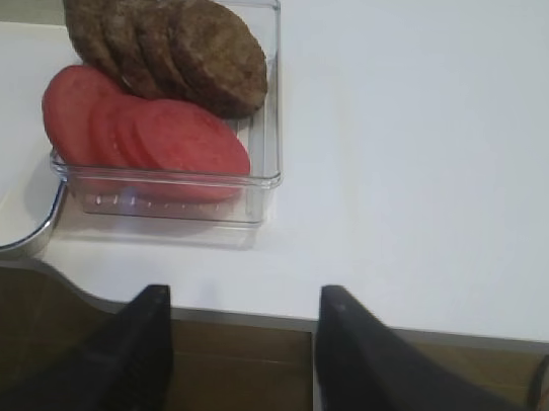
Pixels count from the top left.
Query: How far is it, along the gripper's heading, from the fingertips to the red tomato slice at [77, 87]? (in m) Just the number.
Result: 0.208
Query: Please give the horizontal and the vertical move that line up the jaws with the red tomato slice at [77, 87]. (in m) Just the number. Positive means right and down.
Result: (-0.102, -0.031)
